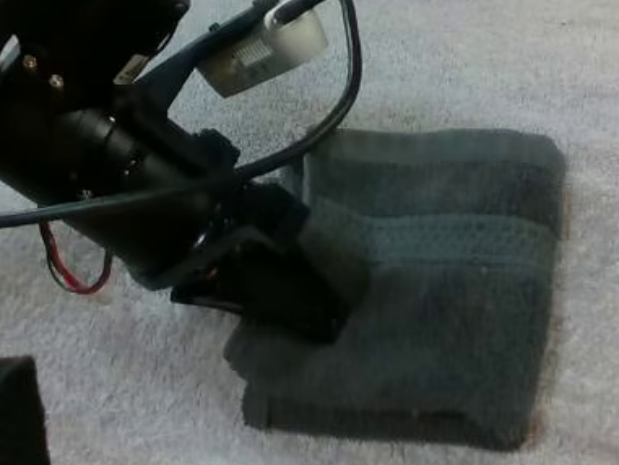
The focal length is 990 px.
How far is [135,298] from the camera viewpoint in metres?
0.52

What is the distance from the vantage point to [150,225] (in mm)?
380

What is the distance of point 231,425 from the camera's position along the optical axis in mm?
469

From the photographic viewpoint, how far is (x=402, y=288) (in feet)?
1.53

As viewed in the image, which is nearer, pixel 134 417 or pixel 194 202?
pixel 194 202

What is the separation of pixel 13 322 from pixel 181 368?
0.11 m

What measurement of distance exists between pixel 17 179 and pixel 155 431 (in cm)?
16.1

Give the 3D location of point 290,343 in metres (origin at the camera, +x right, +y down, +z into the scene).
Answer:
(-0.009, 0.052, 0.465)

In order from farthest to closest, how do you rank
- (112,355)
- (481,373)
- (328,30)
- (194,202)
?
(328,30) > (112,355) > (481,373) > (194,202)

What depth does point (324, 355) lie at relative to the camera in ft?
1.51

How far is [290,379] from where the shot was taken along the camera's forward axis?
0.46 metres

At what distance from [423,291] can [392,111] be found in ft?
0.40

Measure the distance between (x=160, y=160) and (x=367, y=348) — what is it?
14.1 centimetres

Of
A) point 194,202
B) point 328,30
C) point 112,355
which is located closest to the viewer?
point 194,202

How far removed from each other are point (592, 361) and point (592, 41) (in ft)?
0.60

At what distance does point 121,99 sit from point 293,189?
0.16 meters

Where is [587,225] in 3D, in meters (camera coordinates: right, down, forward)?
(0.132, -0.004, 0.469)

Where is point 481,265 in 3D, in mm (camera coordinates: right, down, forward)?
(80, 16, 462)

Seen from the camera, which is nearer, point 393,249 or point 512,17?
point 393,249

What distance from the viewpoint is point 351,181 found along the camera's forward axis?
50.7 centimetres

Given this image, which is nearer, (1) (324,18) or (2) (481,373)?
(2) (481,373)

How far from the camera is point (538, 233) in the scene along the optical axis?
0.47 meters

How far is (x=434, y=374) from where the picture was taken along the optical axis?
0.44 metres
